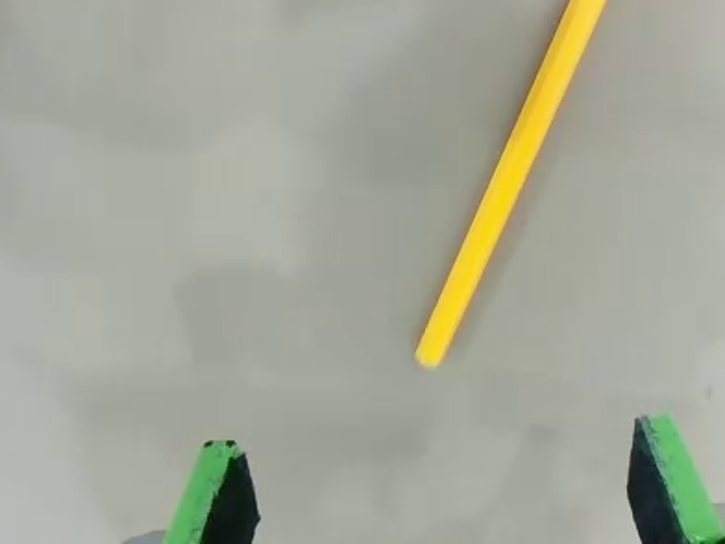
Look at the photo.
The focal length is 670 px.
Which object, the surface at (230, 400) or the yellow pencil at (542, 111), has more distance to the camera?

the surface at (230, 400)

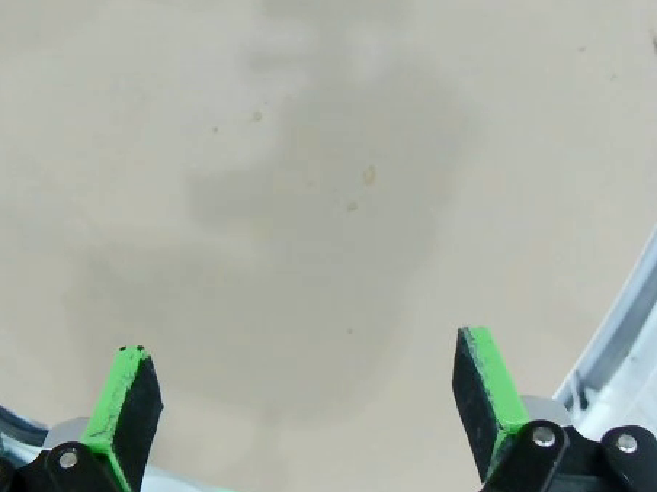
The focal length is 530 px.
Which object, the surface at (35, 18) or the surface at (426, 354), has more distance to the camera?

the surface at (426, 354)

